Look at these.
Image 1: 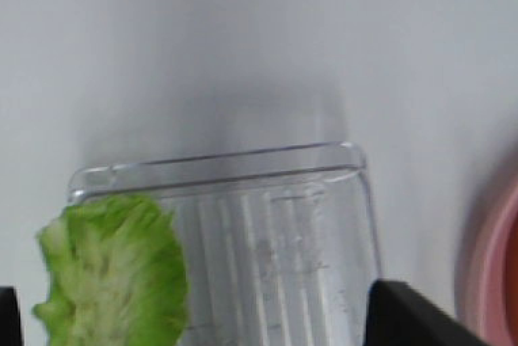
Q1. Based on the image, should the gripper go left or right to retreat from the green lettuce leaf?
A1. right

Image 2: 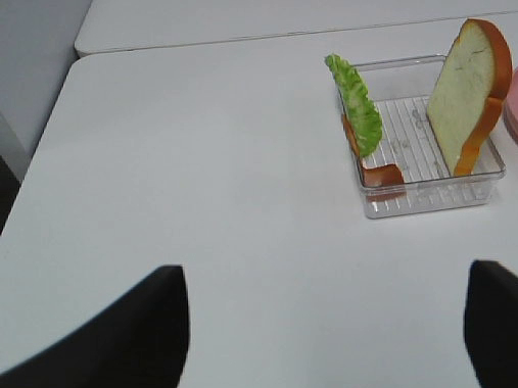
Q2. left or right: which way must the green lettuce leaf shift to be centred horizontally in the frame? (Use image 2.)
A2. left

